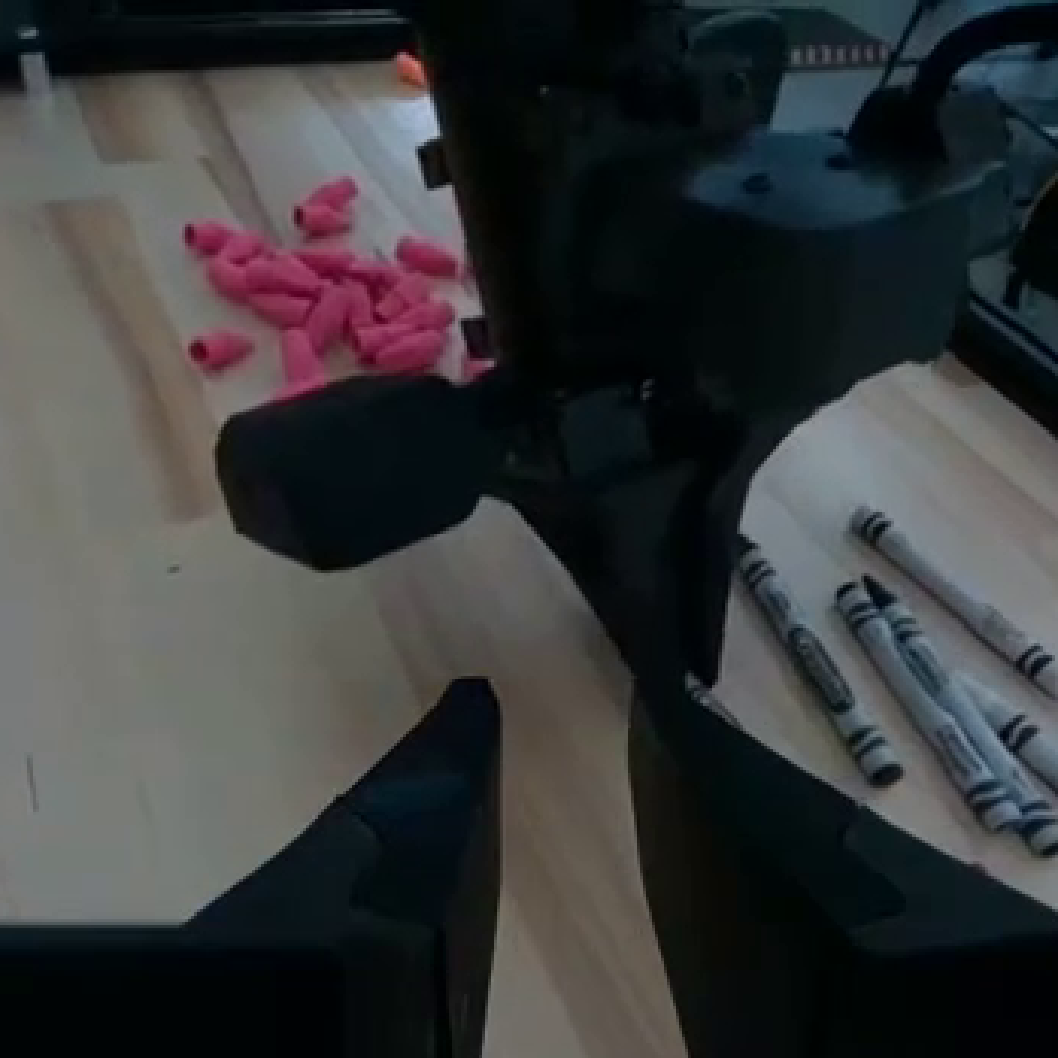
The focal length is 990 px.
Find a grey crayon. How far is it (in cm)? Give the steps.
Pixel: (986, 798)
Opposite edges: (841, 592), (1008, 827)
Apparent size = √((1008 − 841)² + (827 − 592)²) = 288 px
Physical size ≈ 7.7 cm
Distance from the camera = focal length × physical size / apparent size = 990 × 7.7 / 288 = 26.5 cm
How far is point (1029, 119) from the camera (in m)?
2.61
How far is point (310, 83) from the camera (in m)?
0.52
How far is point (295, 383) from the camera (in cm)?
32.5
